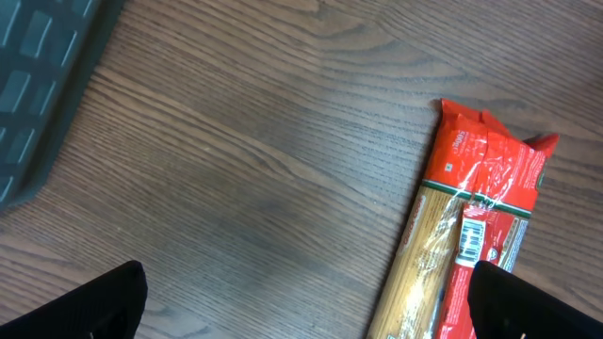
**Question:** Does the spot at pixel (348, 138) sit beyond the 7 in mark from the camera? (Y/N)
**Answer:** Y

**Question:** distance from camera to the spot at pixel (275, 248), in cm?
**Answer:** 25.5 cm

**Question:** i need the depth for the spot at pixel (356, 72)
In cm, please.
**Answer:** 24.9 cm

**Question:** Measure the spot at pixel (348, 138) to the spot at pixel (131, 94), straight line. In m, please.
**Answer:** 0.182 m

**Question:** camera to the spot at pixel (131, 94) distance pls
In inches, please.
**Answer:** 9.9 in

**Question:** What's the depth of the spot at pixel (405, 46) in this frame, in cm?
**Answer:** 24.8 cm

